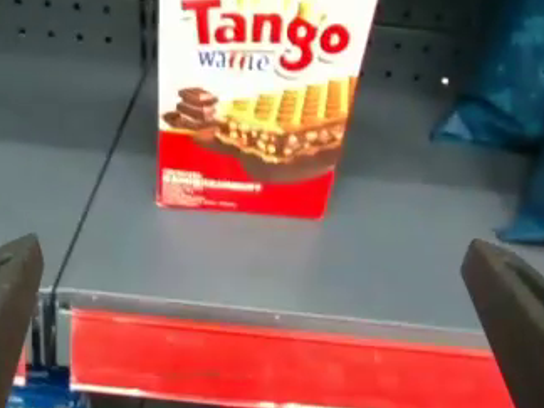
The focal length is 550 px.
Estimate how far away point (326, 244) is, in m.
0.309
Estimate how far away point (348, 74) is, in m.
0.284
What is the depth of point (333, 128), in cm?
29.8
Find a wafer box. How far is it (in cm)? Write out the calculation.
Pixel: (264, 88)
Edges: (159, 92), (355, 94)
Size in pixels = √((355 - 159)² + (94 - 92)²) = 196 px
Real size ≈ 10.3 cm
Distance from the camera = focal length × real size / size in pixels = 550 × 10.3 / 196 = 28.9 cm
